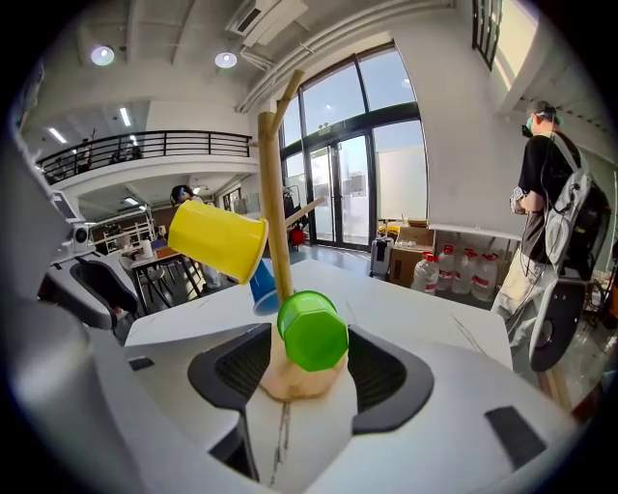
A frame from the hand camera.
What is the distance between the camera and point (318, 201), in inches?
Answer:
7.2 inches
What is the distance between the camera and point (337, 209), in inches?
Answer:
120.5 inches
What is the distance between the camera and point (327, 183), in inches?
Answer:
119.6 inches
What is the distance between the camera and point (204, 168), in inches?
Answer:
126.4 inches
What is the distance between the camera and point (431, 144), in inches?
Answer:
57.8 inches
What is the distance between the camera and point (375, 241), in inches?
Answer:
66.9 inches
